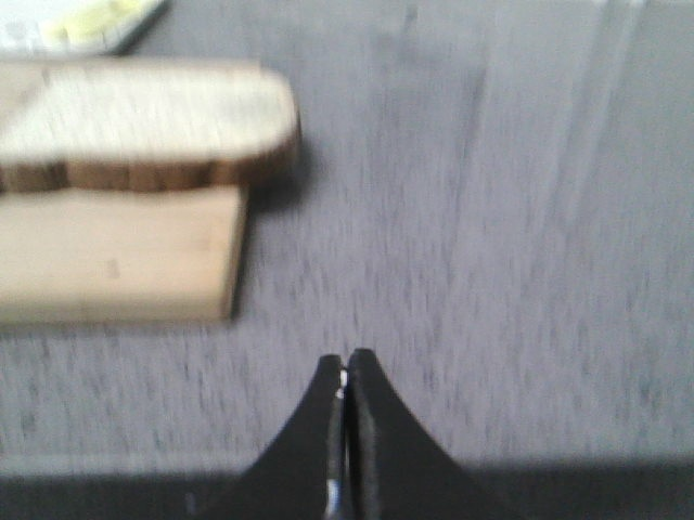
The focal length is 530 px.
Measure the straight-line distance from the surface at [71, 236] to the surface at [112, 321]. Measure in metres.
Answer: around 0.045 metres
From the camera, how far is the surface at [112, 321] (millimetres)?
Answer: around 193 millimetres
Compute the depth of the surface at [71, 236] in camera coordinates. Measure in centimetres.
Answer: around 21.4 centimetres
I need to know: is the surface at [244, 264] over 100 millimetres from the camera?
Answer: yes
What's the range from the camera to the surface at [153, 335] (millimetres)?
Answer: around 194 millimetres
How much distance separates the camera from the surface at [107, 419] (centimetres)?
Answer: around 16.5 centimetres
